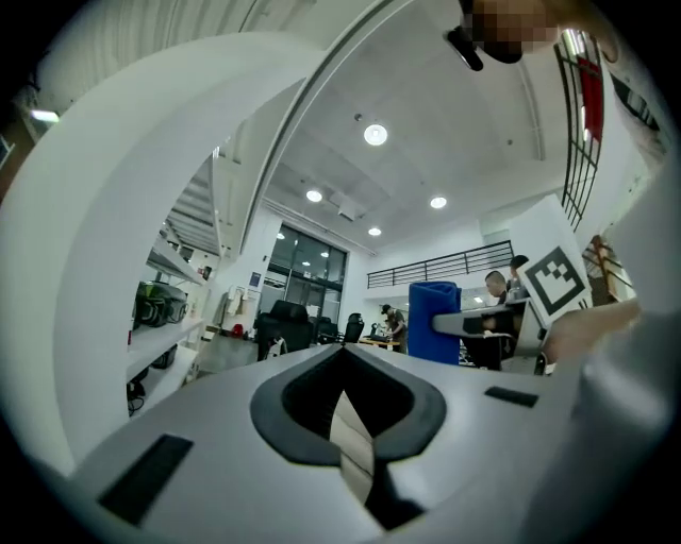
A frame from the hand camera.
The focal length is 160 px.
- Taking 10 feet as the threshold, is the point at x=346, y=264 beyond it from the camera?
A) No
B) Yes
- B) Yes
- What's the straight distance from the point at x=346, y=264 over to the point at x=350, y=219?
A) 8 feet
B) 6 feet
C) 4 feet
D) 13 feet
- A) 8 feet
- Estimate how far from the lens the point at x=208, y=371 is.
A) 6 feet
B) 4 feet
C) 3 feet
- A) 6 feet
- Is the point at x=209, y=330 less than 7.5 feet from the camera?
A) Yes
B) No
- B) No
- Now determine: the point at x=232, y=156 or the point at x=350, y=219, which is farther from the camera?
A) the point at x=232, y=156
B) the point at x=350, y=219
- B) the point at x=350, y=219
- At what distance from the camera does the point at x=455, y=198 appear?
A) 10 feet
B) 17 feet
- B) 17 feet
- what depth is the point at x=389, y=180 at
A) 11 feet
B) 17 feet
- B) 17 feet
